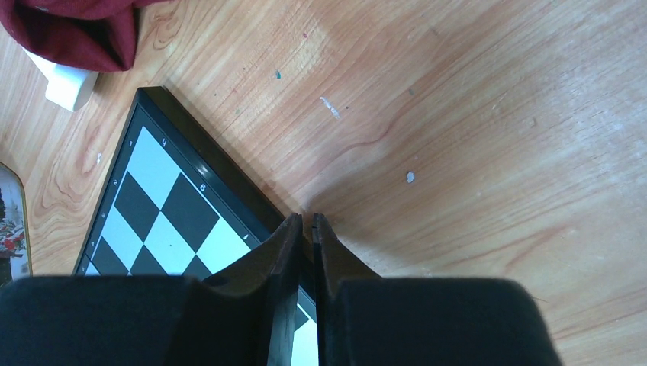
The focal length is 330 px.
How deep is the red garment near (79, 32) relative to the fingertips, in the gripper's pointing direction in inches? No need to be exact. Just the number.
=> 3
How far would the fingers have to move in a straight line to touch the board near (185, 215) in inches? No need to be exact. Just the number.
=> 3
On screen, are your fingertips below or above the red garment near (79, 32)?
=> below
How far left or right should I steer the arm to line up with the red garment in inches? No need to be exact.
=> left: 5
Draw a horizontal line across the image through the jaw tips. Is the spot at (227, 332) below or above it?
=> below
